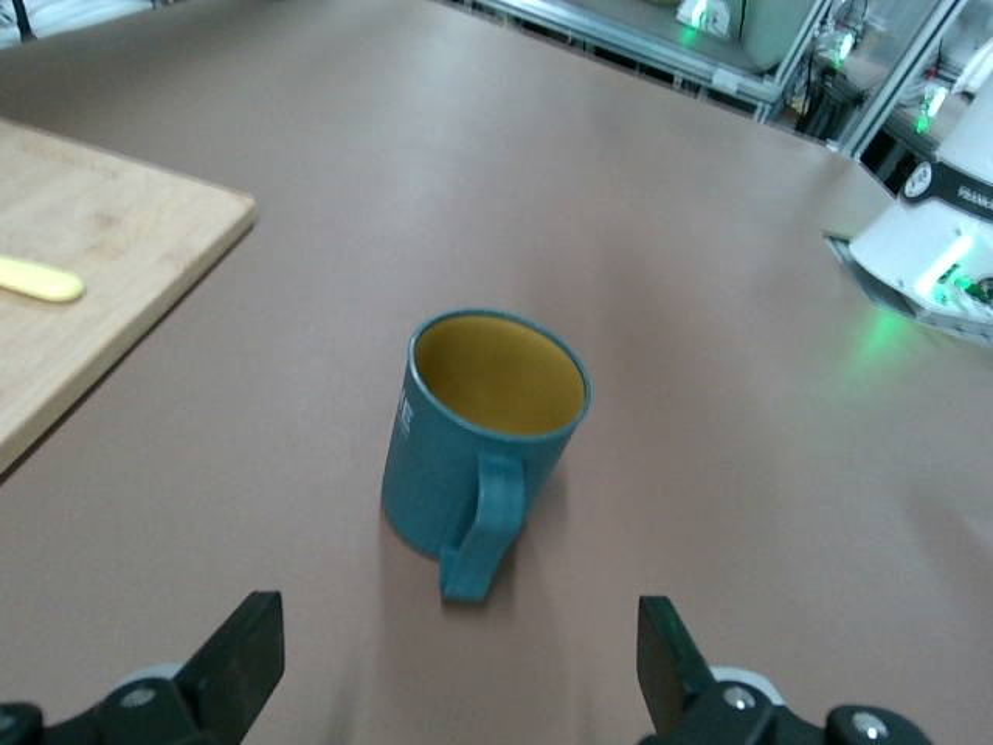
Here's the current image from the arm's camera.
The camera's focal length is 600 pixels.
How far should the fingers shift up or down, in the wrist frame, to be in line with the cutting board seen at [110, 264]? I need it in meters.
0.113m up
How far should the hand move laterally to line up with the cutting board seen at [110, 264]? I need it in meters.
0.219m left
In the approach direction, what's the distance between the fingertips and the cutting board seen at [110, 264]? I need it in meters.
0.196m
